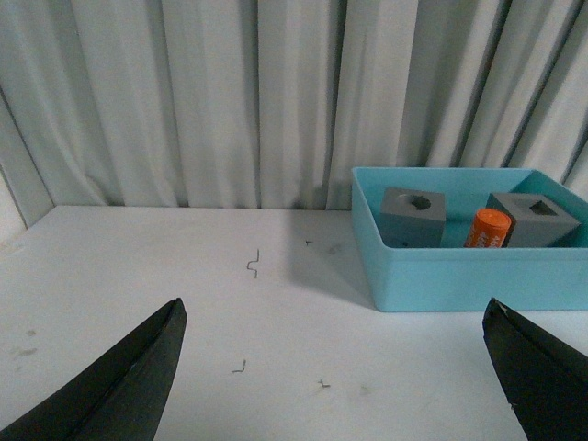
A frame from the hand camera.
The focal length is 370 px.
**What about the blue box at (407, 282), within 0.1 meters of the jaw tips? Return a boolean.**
false

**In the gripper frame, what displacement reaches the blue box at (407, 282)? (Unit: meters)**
0.124 meters right; 0.202 meters down; 0.260 meters forward

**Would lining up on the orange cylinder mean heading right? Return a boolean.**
true

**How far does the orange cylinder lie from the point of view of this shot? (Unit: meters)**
0.456 meters

